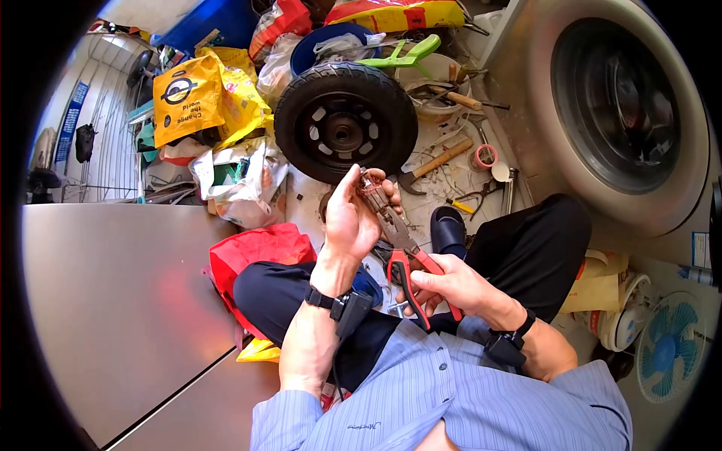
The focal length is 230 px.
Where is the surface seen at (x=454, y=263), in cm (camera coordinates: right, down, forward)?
(10.8, 4.2, 30.8)

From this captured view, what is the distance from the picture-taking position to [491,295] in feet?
0.94

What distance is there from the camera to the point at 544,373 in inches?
10.33

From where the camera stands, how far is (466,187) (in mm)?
740

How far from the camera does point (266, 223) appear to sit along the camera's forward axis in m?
0.72

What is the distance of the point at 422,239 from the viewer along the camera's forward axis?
2.494 feet

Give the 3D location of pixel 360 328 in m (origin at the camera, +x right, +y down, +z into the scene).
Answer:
(-0.030, 0.181, 0.415)

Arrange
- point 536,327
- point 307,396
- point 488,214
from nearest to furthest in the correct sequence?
point 307,396, point 536,327, point 488,214

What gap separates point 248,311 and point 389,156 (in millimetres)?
530

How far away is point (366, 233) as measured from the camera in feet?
1.09

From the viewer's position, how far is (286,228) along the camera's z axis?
0.74 meters

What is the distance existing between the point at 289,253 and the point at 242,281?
32.5cm

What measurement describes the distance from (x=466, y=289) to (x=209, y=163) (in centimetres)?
78.9

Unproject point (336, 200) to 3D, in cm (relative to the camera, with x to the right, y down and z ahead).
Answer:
(-5.2, -4.3, 30.2)

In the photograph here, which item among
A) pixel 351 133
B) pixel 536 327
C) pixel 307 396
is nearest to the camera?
pixel 307 396

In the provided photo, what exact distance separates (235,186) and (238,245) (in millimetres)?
196

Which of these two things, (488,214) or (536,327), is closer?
(536,327)

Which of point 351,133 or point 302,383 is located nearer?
point 302,383

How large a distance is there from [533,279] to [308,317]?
1.215 ft

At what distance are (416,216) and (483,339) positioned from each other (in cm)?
47.1

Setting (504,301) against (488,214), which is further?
(488,214)

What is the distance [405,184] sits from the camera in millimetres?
735

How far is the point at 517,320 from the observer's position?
28.2 centimetres
